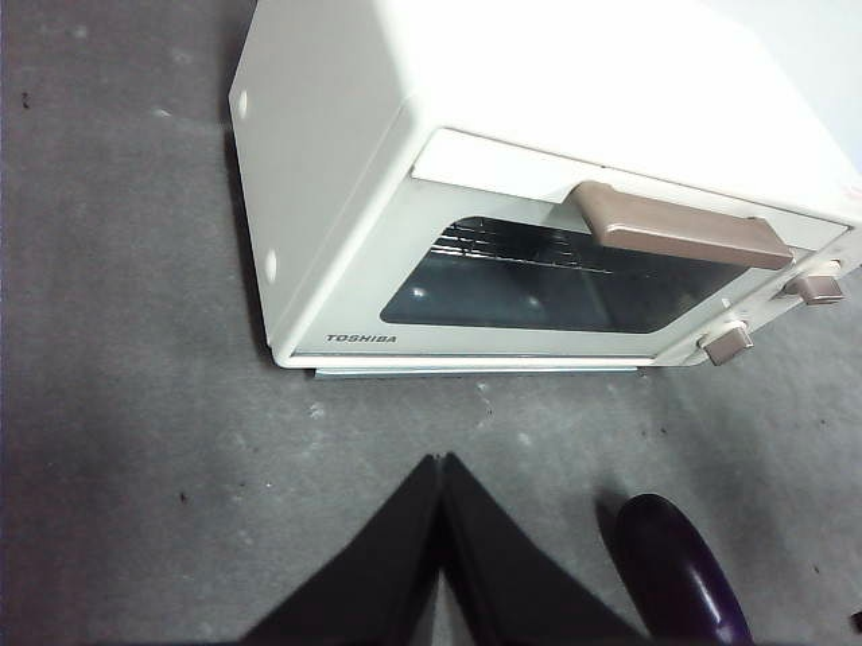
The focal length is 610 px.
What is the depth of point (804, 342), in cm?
69.8
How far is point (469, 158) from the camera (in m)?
0.220
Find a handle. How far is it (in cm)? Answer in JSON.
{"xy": [624, 221], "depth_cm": 24.4}
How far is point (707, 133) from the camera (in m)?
0.301
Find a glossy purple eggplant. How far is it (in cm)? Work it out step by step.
Location: (675, 579)
Endpoints: (633, 599), (715, 558)
Apparent size = sqrt((715 - 633)^2 + (599 - 558)^2) = 92 px
Real size ≈ 5.6 cm
Distance = focal length * real size / apparent size = 610 * 5.6 / 92 = 37.1 cm
